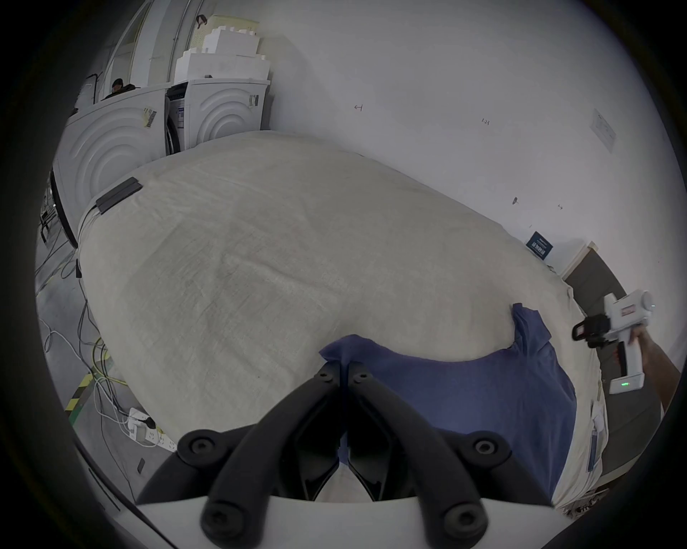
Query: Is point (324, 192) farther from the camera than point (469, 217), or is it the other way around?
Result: Point (469, 217)
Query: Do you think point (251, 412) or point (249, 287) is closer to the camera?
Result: Point (251, 412)
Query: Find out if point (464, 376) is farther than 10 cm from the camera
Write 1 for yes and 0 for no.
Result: 1
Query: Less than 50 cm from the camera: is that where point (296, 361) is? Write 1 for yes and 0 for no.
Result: 1
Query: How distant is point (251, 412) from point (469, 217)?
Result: 94.9 cm
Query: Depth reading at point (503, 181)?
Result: 76.2 cm
